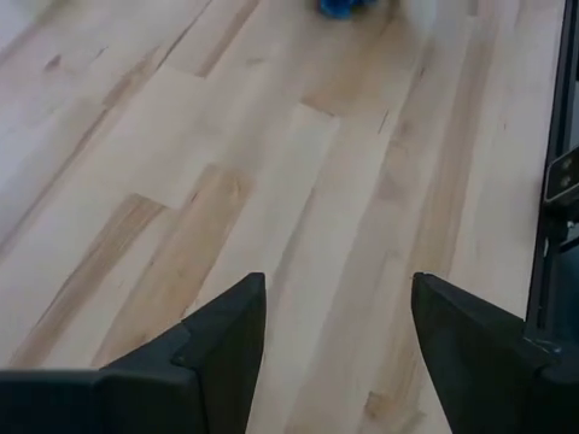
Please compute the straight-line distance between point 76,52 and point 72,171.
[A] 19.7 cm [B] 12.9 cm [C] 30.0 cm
[B] 12.9 cm
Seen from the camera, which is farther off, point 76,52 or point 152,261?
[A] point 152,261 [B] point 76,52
[B] point 76,52
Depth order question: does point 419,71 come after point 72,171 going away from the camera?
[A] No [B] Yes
[B] Yes
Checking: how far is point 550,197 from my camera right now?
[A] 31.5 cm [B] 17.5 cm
[A] 31.5 cm
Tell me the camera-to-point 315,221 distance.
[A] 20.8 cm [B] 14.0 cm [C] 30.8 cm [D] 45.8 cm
[C] 30.8 cm
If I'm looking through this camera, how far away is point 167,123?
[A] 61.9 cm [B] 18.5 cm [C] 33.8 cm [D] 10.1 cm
[C] 33.8 cm
